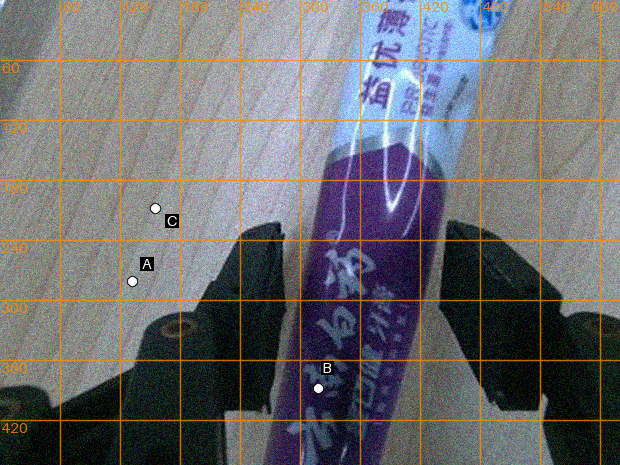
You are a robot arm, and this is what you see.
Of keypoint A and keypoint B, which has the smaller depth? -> keypoint B
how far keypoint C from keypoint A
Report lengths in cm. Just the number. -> 2.3
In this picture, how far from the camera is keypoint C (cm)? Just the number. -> 12.8
